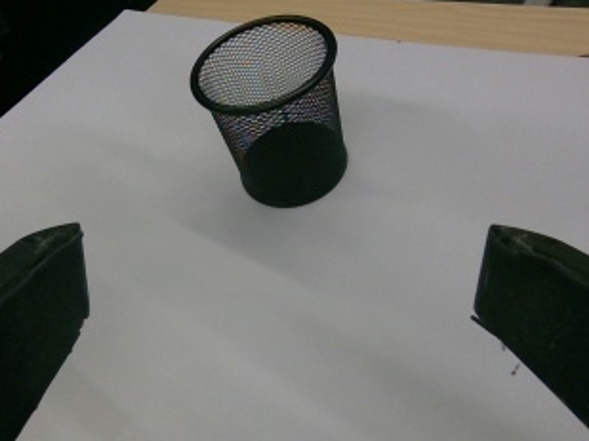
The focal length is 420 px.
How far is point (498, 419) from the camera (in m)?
0.19
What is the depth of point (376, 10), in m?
0.45
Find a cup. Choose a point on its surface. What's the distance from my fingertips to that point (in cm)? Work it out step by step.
Where the fingertips would meet: at (275, 235), depth ≈ 11.2 cm
Cup: at (262, 73), depth ≈ 29.8 cm
Forward = object depth − fingertip depth = 29.8 − 11.2 = 18.6 cm
Right of the fingertips ≈ 0.5 cm
Down from the fingertips ≈ -10.6 cm
Distance = √(forward² + right² + down²) = √(18.6² + 0.5² + (-10.6)²) = 21.4 cm
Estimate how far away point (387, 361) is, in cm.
22.0
